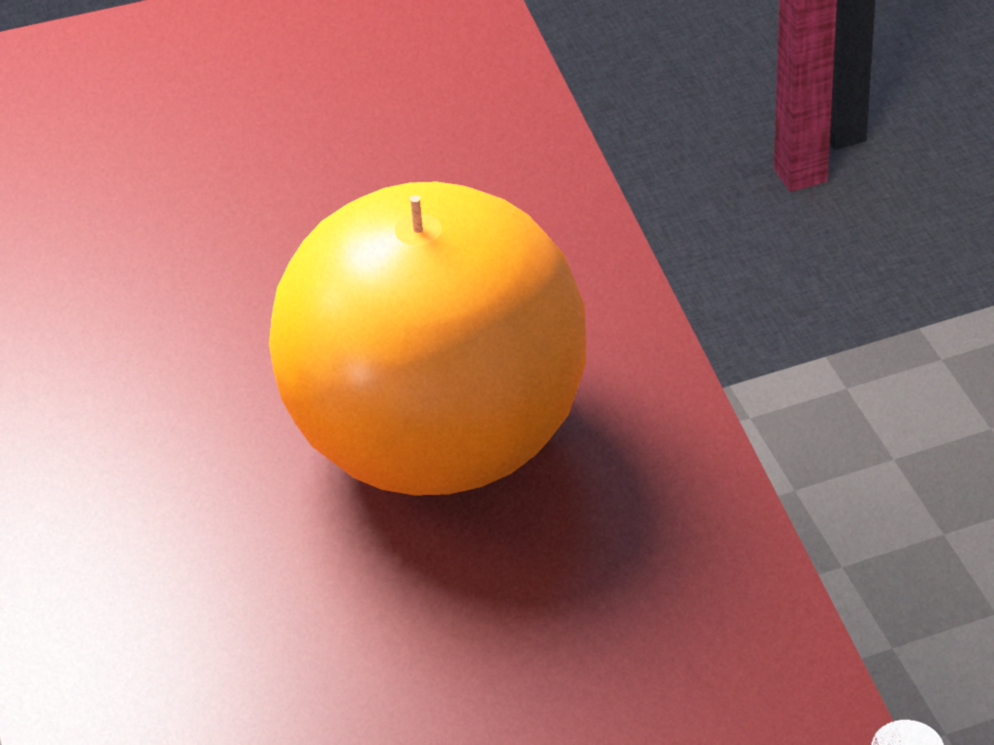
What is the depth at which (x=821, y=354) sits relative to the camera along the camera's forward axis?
6.823ft

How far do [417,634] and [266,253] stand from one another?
0.151m

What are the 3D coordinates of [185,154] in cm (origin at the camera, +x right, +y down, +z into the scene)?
(-9.4, -6.6, 78.6)

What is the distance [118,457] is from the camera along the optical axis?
698mm

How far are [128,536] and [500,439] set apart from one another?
0.346 feet

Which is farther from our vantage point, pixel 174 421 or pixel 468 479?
pixel 174 421

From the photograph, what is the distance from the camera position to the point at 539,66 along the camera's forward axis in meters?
0.808

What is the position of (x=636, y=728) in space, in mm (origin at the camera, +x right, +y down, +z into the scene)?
(33, 86, 625)

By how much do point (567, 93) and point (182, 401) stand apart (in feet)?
0.546

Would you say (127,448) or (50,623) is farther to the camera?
(127,448)

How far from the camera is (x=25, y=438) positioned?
704mm

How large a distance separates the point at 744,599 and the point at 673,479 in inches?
1.76

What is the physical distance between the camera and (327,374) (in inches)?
25.13

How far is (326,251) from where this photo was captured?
64.8 cm

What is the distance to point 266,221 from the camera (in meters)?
0.762

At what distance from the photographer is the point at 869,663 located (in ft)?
3.386

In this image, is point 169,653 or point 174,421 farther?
point 174,421

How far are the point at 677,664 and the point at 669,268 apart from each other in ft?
5.033

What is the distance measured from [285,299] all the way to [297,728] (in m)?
0.107

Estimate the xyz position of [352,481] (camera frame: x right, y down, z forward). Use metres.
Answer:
(-0.038, 0.029, 0.687)

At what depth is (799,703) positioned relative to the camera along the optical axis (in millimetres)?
628
